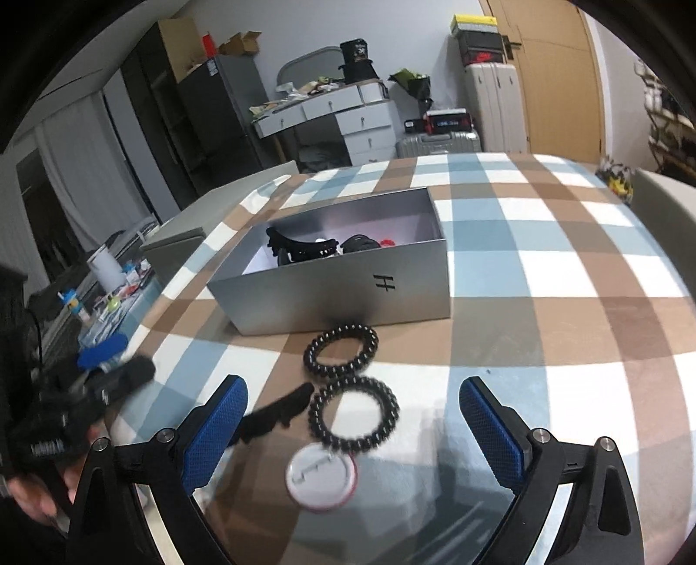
The segment joining the grey box seen at (349, 300) and the spot at pixel (486, 470) has a length of 13.7 cm.
The segment joining the spot at pixel (321, 523) and the spot at pixel (190, 216) has a length of 70.4 cm.
The segment joining the spot at pixel (312, 288) and the spot at pixel (330, 120) has a length of 212.7 cm.
The segment joining the spot at pixel (316, 124) and the spot at pixel (269, 148) has a length of 43.0 cm.
The grey box seen at (349, 300) has a depth from the camera of 18.3 cm.
In camera coordinates, the spot at pixel (312, 288) has a depth of 18.0 cm.
